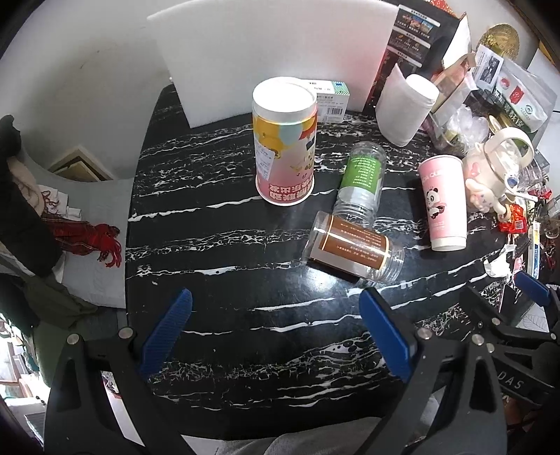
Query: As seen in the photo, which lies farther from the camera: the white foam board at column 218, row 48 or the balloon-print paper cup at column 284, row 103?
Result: The white foam board.
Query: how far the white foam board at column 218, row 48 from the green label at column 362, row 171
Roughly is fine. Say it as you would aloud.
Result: Eleven inches.
